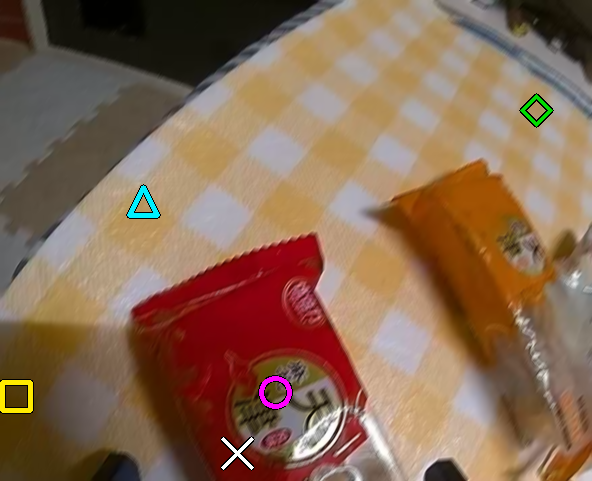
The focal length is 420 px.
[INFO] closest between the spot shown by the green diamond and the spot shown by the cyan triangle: The spot shown by the cyan triangle.
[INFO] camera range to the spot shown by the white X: 9 cm.
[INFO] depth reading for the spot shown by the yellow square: 10 cm.
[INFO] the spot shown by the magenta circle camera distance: 10 cm.
